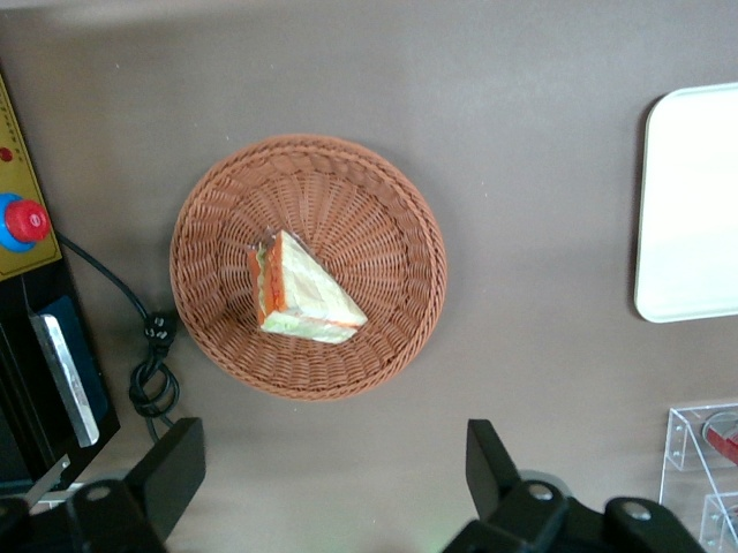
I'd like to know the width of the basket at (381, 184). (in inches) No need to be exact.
That'd be about 12 inches.
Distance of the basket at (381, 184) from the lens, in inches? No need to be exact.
Depth: 19 inches.
